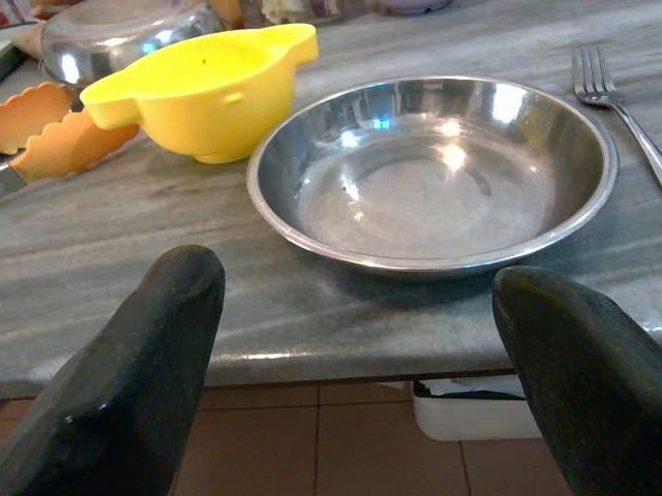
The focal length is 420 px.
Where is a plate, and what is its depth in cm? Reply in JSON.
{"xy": [434, 171], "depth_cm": 23.1}
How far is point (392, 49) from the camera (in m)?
0.38
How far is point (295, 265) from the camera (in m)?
0.20
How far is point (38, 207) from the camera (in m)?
0.26
